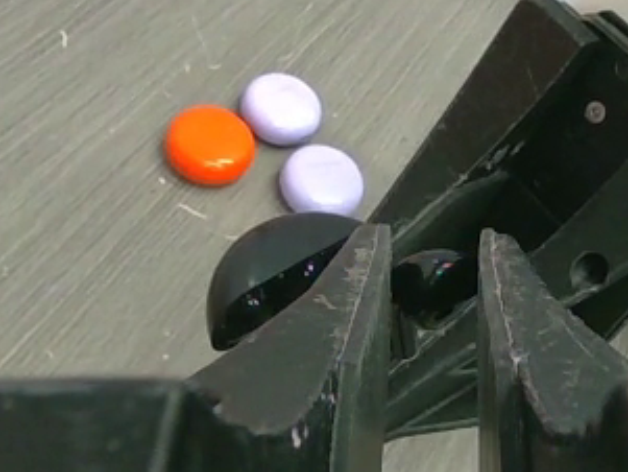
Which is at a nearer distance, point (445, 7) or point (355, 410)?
point (355, 410)

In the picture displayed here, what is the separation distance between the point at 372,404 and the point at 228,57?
45.5 cm

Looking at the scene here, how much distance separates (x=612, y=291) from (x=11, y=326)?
293 mm

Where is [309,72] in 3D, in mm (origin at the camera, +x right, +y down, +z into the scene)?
(-2, -109, 542)

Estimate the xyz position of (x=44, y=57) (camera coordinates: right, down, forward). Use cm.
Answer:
(-15.3, -10.3, 48.9)

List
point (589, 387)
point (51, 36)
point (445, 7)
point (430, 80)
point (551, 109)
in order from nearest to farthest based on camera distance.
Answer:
point (589, 387) < point (551, 109) < point (51, 36) < point (430, 80) < point (445, 7)

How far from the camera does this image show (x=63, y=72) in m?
0.49

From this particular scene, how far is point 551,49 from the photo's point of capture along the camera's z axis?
0.20 m

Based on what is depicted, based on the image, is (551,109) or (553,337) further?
(551,109)

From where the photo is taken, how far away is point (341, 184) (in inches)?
18.71

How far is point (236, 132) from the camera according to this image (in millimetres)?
472

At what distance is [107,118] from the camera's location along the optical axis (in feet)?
1.57

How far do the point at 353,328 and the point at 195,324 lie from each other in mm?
338

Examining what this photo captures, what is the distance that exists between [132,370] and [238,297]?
25.0 cm

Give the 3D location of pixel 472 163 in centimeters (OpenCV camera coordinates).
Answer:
(4.0, -1.8, 20.5)

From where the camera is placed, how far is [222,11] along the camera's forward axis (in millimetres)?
548

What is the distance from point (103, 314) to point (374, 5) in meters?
0.31

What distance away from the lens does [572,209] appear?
214mm

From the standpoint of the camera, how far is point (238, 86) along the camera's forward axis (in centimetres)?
51.8

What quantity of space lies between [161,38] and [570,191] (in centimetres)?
36.6

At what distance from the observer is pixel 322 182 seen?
1.548ft

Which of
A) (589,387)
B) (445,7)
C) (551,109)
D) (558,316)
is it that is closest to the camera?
(589,387)
